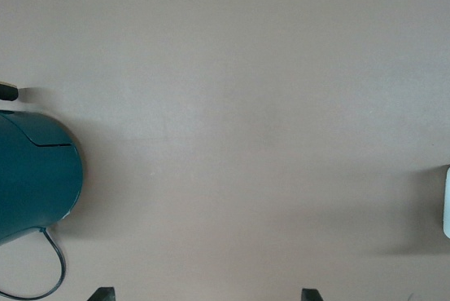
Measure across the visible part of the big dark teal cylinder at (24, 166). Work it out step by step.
True size ≈ 21.9 cm
Edges: (24, 112), (24, 234)
Size in the image = 234 - 112 = 122 px
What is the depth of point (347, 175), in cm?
59.7
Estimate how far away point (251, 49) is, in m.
0.578
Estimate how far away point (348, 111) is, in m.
0.581
